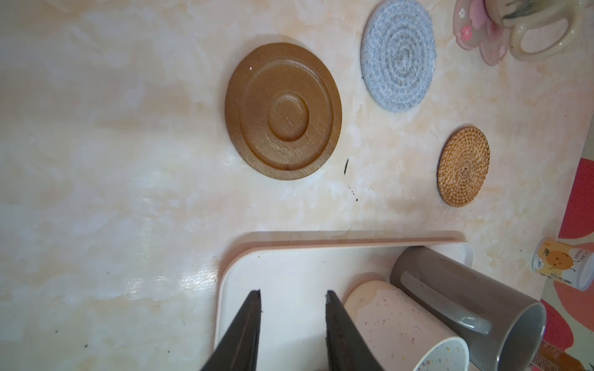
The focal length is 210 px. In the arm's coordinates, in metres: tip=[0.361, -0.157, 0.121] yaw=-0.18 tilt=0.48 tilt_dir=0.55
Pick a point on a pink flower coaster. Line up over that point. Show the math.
Pink flower coaster: pixel (477, 31)
Going straight down, the gripper lands at: (247, 221)
Offset right in the image ~ 0.301 m
Offset up in the image ~ 0.203 m
Image right, in the arm's axes = (cos(yaw), sin(yaw)) = (cos(-0.18), sin(-0.18)) = (0.984, -0.179)
Image up, in the arm's axes = (-sin(yaw), cos(yaw)) = (0.179, 0.984)
Move = offset right * image right + offset up * image up = 0.301 * (0.984, -0.179) + 0.203 * (0.179, 0.984) = (0.333, 0.146) m
Goal = tip + move = (0.361, -0.157) + (0.333, 0.146) = (0.694, -0.011) m
Distance to move = sqrt(0.333**2 + 0.146**2) = 0.364 m
Lined up before moving (within 0.02 m)? 0.364 >= 0.02, so no
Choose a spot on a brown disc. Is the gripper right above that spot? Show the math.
Brown disc: pixel (283, 110)
Going straight down, the gripper lands at: (247, 221)
Offset right in the image ~ 0.034 m
Offset up in the image ~ 0.096 m
Image right, in the arm's axes = (cos(yaw), sin(yaw)) = (cos(-0.18), sin(-0.18)) = (0.984, -0.179)
Image up, in the arm's axes = (-sin(yaw), cos(yaw)) = (0.179, 0.984)
Move = offset right * image right + offset up * image up = 0.034 * (0.984, -0.179) + 0.096 * (0.179, 0.984) = (0.051, 0.088) m
Goal = tip + move = (0.361, -0.157) + (0.051, 0.088) = (0.412, -0.069) m
Distance to move = sqrt(0.051**2 + 0.088**2) = 0.102 m
Lined up (within 0.02 m)? 0.102 >= 0.02, so no
